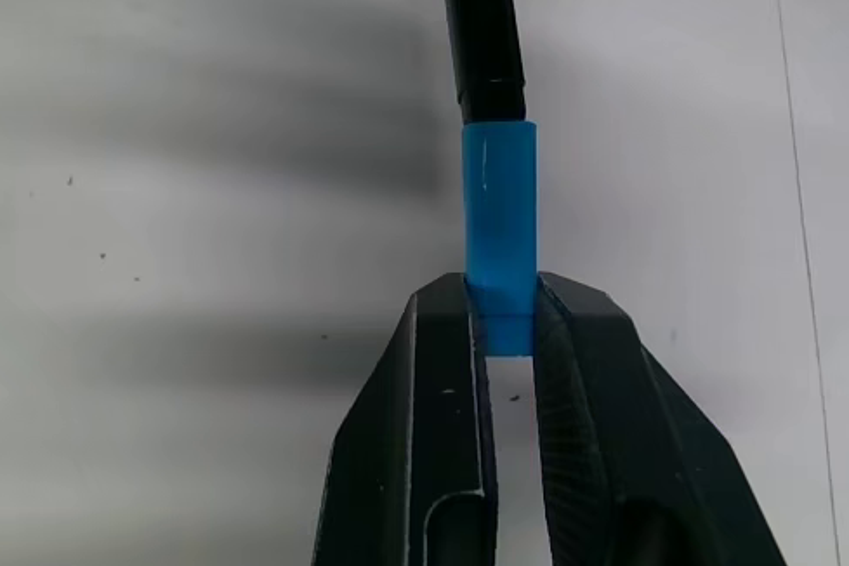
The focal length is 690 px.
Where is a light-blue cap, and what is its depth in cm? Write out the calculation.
Position in the image: (500, 223)
Edges: (498, 122), (501, 355)
Apparent size = √((501 - 498)² + (355 - 122)²) = 233 px
Physical size ≈ 3.2 cm
Distance from the camera = focal length × physical size / apparent size = 690 × 3.2 / 233 = 9.5 cm
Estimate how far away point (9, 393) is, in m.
0.12
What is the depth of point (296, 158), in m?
0.15
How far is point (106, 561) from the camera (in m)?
0.12
